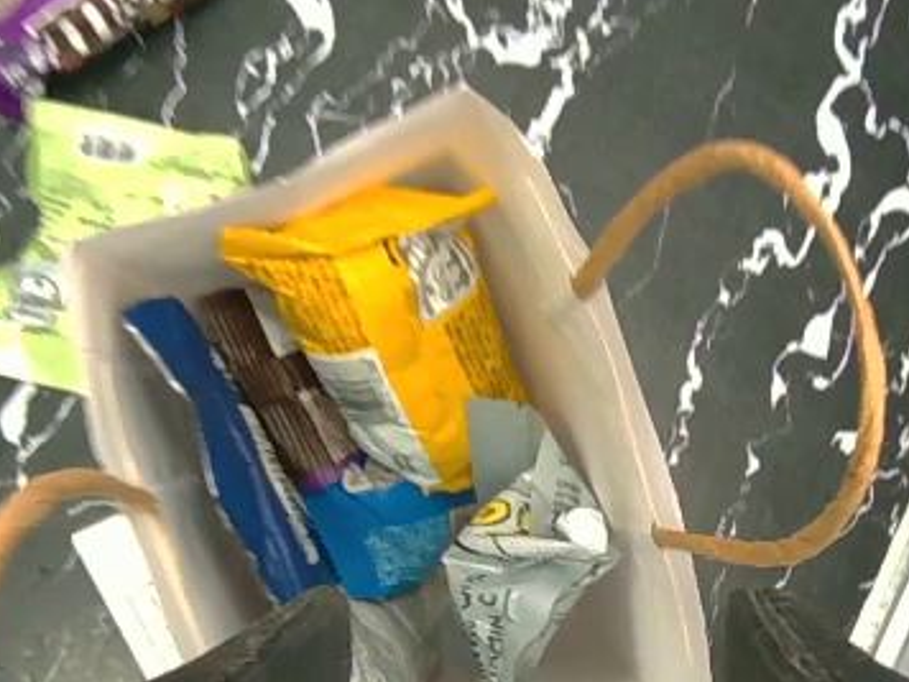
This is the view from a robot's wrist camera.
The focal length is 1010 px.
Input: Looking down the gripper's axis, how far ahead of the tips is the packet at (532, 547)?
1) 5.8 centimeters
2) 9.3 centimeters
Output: 1)
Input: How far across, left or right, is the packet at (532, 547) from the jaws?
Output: 0.5 centimeters left
